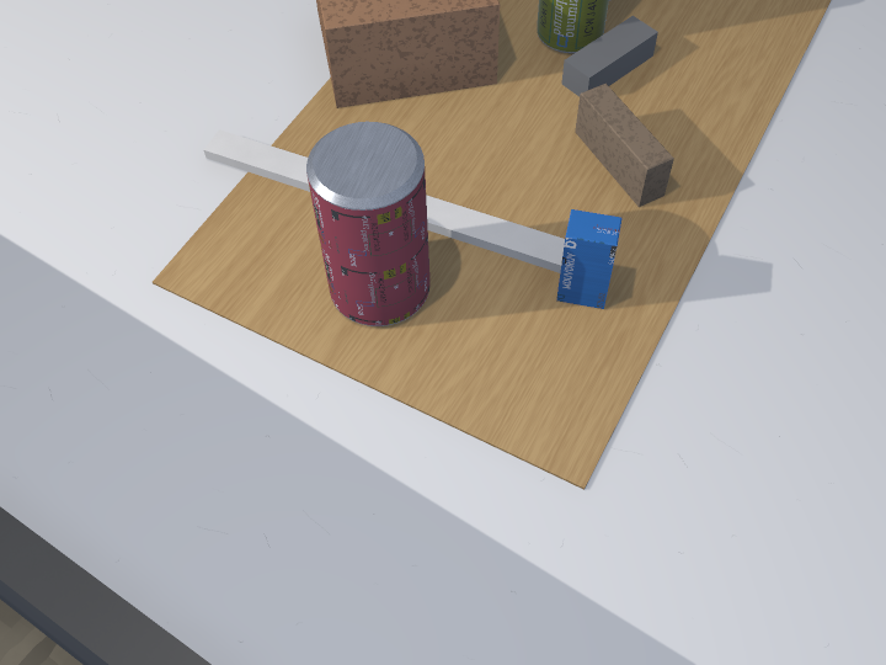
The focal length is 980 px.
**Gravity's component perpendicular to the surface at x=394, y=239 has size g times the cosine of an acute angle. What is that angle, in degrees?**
90

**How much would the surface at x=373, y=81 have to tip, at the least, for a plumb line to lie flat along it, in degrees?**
0

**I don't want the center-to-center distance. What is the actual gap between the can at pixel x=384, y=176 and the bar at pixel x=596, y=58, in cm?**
19.4

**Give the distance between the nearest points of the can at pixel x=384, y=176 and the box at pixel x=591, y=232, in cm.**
8.3

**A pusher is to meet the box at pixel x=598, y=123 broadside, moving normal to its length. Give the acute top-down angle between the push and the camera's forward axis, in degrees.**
62

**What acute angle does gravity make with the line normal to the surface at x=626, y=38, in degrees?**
0

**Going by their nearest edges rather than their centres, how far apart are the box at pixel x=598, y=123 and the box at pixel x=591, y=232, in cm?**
6.9

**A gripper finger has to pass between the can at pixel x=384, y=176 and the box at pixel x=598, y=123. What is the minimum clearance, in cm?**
15.5

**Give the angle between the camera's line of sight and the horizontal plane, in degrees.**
57

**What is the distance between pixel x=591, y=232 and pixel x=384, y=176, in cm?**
13.2

